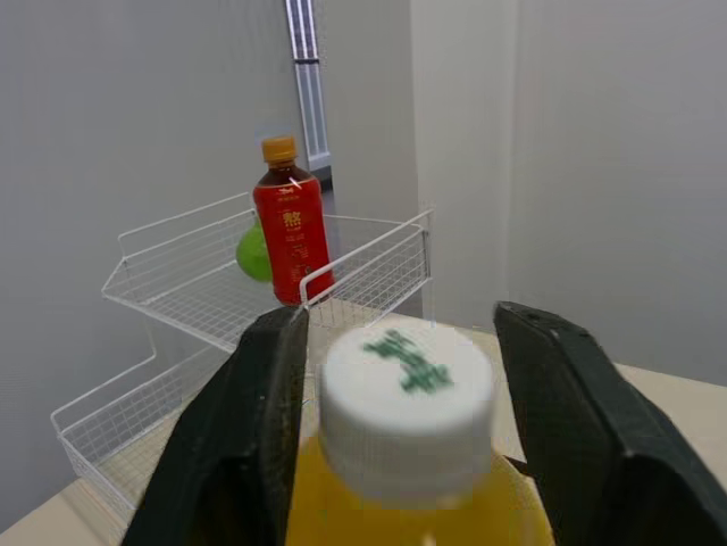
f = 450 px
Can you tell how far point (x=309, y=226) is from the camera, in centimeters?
37.9
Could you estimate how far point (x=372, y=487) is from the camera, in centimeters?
7.7
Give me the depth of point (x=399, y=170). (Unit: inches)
29.2
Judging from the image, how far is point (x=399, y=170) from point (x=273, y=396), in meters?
0.704
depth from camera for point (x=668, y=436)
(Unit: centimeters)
6.0
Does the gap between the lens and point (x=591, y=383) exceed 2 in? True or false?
True
